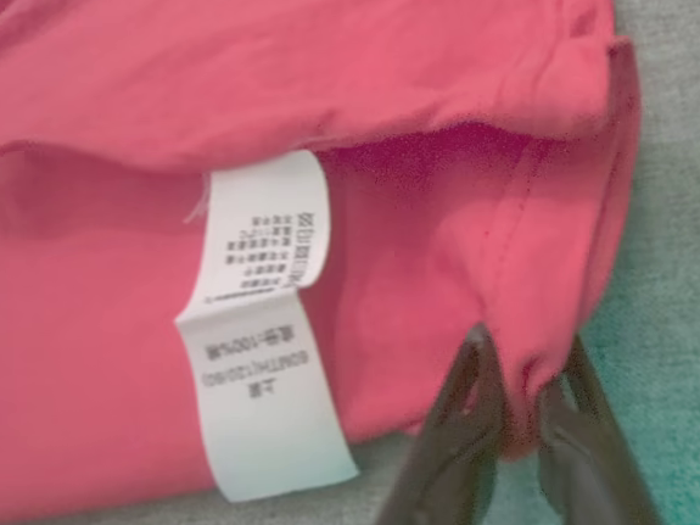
more distant: the label located at 263,325 or the point at 54,369: the point at 54,369
nearer to lens (the point at 155,353 / the point at 228,431): the point at 228,431
camera-nearest of the point at 599,294 and the point at 5,465: the point at 599,294
the point at 698,407 depth from viewpoint: 84 millimetres
the point at 650,480 depth (from camera): 83 millimetres
distance between the point at 54,369 and the label located at 263,325: 62 millimetres
Euclidean the point at 599,294–the point at 5,465: 123 millimetres
